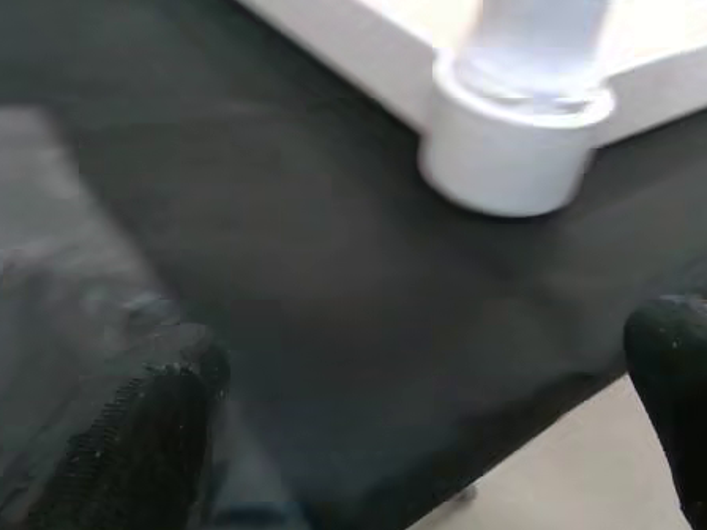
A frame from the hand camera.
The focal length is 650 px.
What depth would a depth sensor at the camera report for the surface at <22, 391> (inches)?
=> approximately 5.9 inches
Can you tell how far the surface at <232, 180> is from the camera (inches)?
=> approximately 9.2 inches
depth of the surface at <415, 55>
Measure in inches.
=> approximately 9.6 inches
